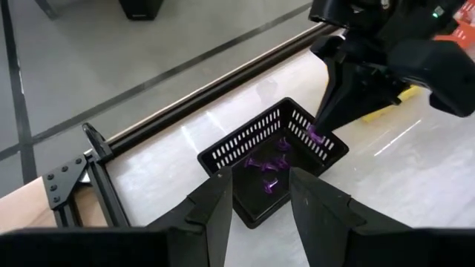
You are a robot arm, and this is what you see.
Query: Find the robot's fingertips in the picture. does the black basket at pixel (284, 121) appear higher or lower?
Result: The black basket at pixel (284, 121) is higher in the picture.
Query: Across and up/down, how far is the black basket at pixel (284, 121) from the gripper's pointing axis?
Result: The sideways and vertical offset from the gripper's axis to the black basket at pixel (284, 121) is 5.6 cm right and 4.7 cm down.
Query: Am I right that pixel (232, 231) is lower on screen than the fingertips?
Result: Yes.
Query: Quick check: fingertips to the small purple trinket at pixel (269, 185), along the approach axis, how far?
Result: Moving straight along its axis, the tool tip reaches the level of the small purple trinket at pixel (269, 185) after 18.6 cm.
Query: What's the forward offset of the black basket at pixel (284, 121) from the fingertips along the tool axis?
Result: The approach-axis offset between the TCP and the black basket at pixel (284, 121) is 25.0 cm.
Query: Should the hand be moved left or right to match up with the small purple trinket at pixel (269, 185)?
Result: To center on the small purple trinket at pixel (269, 185), the arm must translate right.
